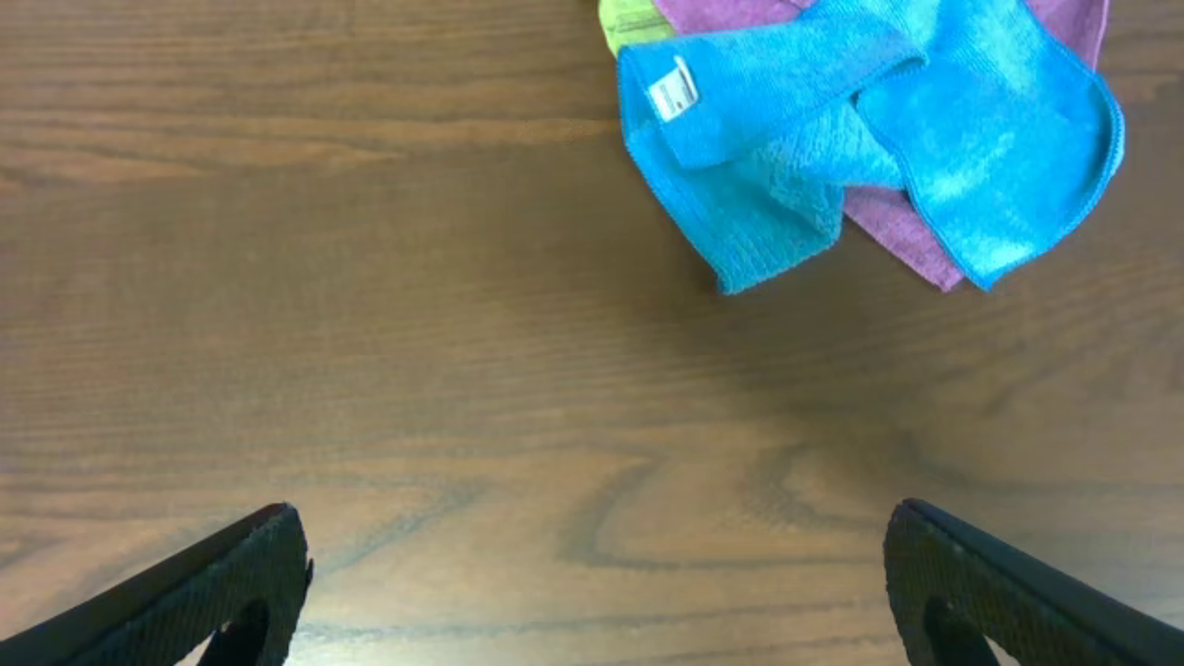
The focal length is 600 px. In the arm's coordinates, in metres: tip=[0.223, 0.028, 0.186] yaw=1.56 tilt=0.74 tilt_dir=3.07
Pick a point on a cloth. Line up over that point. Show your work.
Cloth: at (918, 95)
Where the gripper would land: (565, 531)
Gap right in the image ≈ 0.193 m
Gap up in the image ≈ 0.230 m
Image right, in the arm's axes = (cos(yaw), sin(yaw)) = (cos(1.56), sin(1.56)) = (0.011, 1.000)
Image up, in the arm's axes = (-sin(yaw), cos(yaw)) = (-1.000, 0.011)
Move = gap right · image right + gap up · image up = 0.193 · (0.011, 1.000) + 0.230 · (-1.000, 0.011) = (-0.228, 0.196) m
New position = tip + move = (0.223, 0.028) + (-0.228, 0.196) = (-0.005, 0.224) m
Length of the move = √((-0.228)² + 0.196²) = 0.301 m
Lined up already (within 0.02 m)? 0.301 ≥ 0.02, so no
